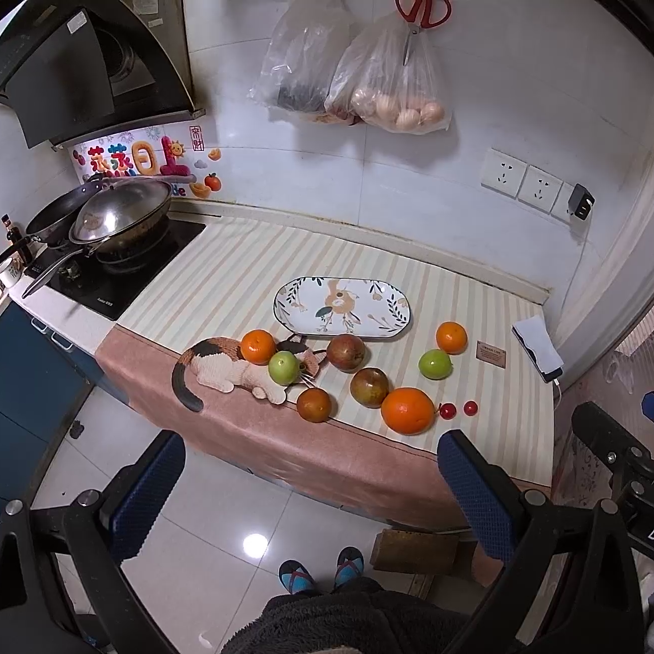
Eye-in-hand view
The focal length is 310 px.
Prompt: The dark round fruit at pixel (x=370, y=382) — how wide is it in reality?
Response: around 0.063 metres

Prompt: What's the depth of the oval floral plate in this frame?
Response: around 0.648 metres

